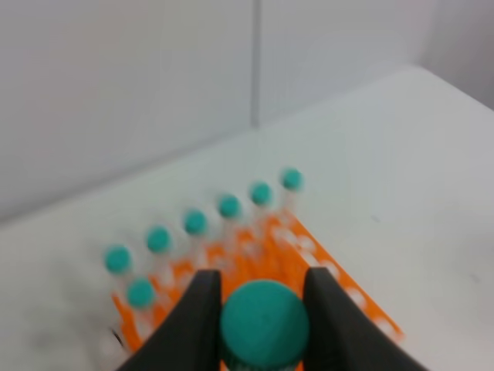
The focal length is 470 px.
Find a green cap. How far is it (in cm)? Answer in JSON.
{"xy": [265, 320], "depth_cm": 10.5}
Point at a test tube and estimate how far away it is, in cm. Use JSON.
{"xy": [141, 297], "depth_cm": 36.6}
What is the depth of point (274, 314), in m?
0.107
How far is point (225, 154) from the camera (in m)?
0.650
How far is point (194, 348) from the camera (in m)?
0.083
